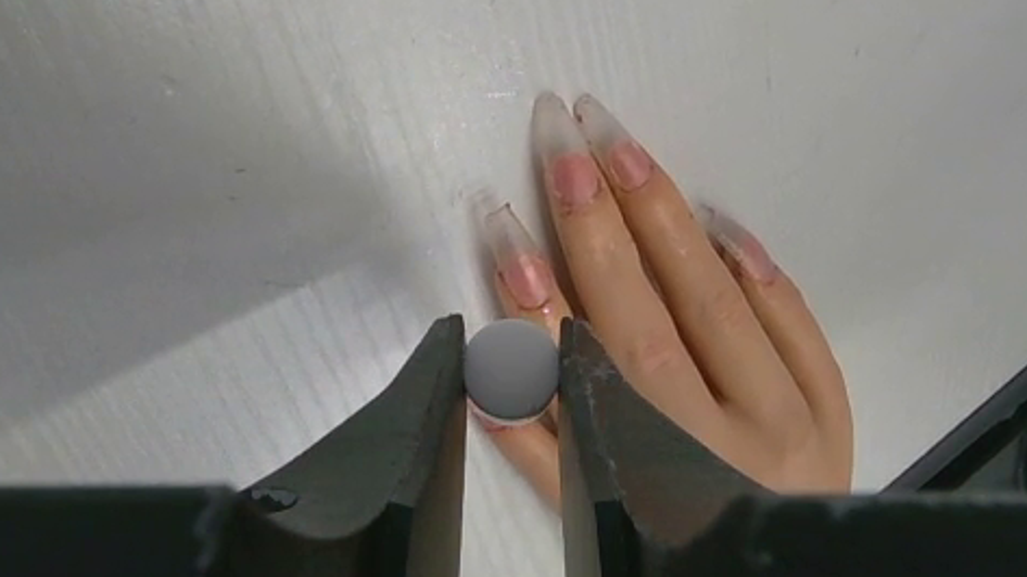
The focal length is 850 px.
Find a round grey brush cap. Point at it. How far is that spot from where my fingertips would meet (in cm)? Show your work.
Where the fingertips would meet: pixel (514, 336), depth ≈ 14.9 cm
Round grey brush cap: pixel (511, 354), depth ≈ 12.9 cm
Forward = object depth - fingertip depth = 12.9 - 14.9 = -2.0 cm
Right of the fingertips ≈ 0.0 cm
Down from the fingertips ≈ 0.0 cm
Straight-line distance = √(forward² + right² + down²) = √((-2.0)² + 0.0² + 0.0²) = 2.0 cm
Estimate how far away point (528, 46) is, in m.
0.168
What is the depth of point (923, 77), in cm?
24.8
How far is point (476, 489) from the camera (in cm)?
20.7
